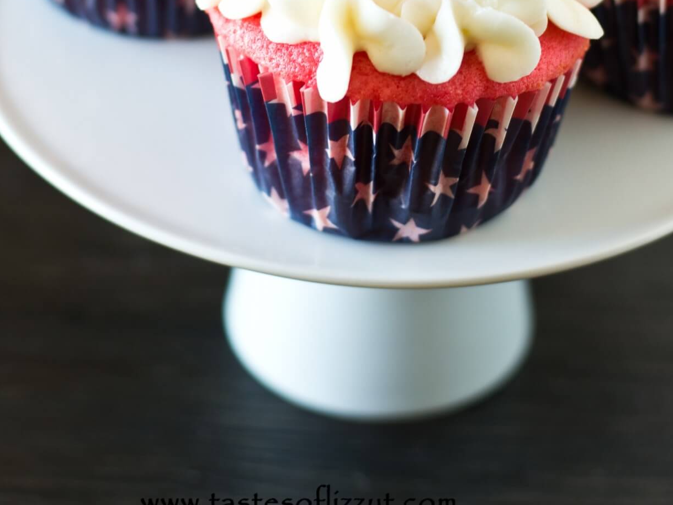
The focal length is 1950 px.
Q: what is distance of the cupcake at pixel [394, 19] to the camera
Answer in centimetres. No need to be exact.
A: The camera is 35 cm from the cupcake at pixel [394, 19].
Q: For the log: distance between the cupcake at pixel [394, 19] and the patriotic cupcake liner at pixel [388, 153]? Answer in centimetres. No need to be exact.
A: Around 3 cm.
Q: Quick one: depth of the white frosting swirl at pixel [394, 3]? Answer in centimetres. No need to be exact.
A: About 35 cm from the camera.
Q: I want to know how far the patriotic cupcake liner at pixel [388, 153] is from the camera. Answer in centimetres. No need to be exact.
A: Its depth is about 37 cm.
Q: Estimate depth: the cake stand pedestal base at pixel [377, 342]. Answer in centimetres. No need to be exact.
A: It's roughly 41 cm from the lens.
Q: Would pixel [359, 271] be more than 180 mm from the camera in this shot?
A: yes
